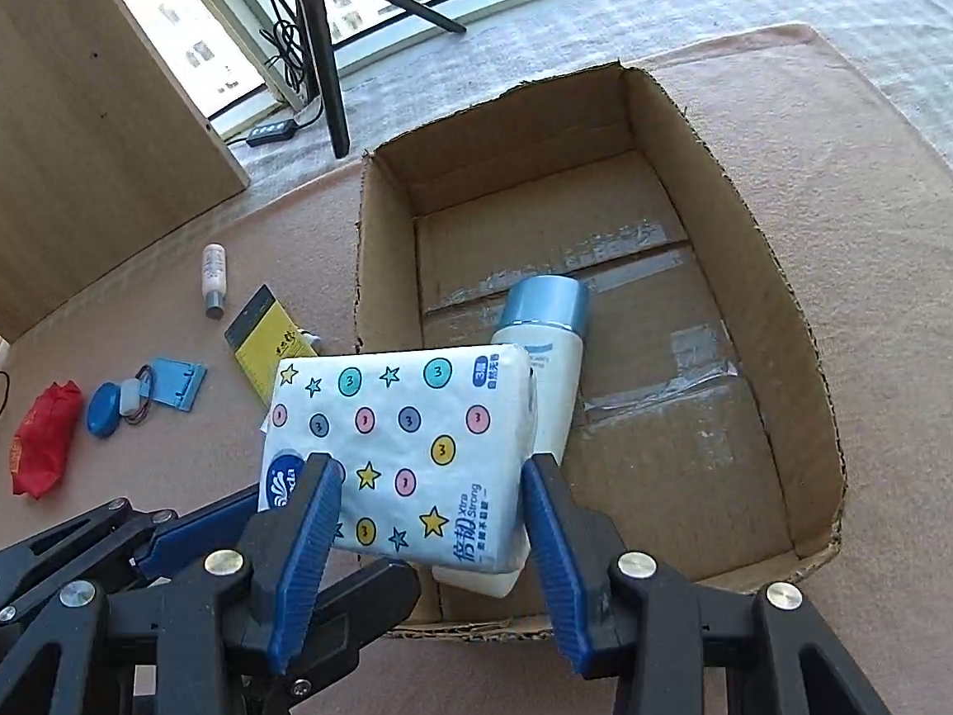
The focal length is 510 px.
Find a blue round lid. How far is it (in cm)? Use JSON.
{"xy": [538, 300], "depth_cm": 23.0}
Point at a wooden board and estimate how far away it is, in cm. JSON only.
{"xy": [38, 148], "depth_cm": 40.4}
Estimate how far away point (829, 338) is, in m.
0.19
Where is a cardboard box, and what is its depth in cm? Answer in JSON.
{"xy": [703, 438], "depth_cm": 19.3}
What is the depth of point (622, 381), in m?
0.22
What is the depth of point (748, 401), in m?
0.19
